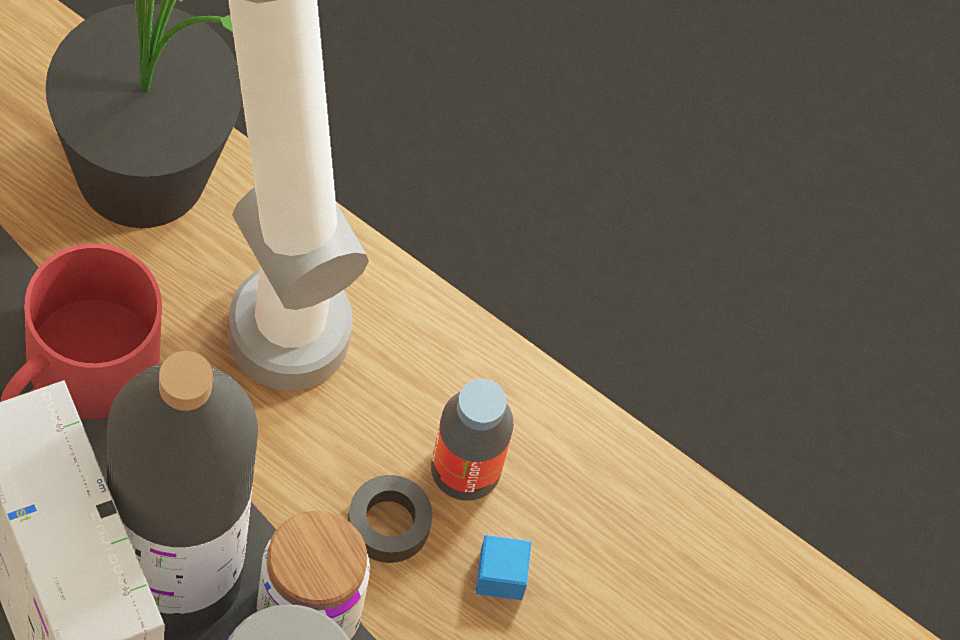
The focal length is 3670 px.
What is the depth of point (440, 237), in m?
3.41
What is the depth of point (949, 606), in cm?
330.3
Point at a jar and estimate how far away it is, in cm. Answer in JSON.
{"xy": [317, 568], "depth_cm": 225.9}
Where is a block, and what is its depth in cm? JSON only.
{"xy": [503, 567], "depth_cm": 234.7}
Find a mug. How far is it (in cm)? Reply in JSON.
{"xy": [89, 326], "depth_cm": 241.6}
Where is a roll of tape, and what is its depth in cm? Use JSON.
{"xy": [402, 496], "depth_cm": 237.8}
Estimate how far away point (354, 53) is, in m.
3.48
